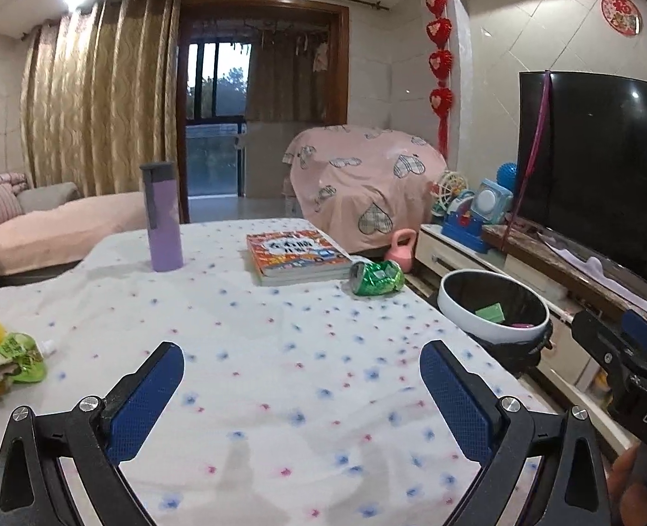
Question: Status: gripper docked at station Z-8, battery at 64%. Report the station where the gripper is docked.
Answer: The gripper is docked at station Z-8.

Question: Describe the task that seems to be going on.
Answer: A gripper seems to be clearing items off a table, perhaps to put trash in the nearby bin.

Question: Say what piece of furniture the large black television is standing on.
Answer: The television is standing on a long, low cabinet with a brown top.

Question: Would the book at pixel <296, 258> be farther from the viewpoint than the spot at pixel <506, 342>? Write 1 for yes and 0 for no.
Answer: 1

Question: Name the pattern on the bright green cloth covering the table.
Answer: The cloth is white, with small blue and pink star-like spots.

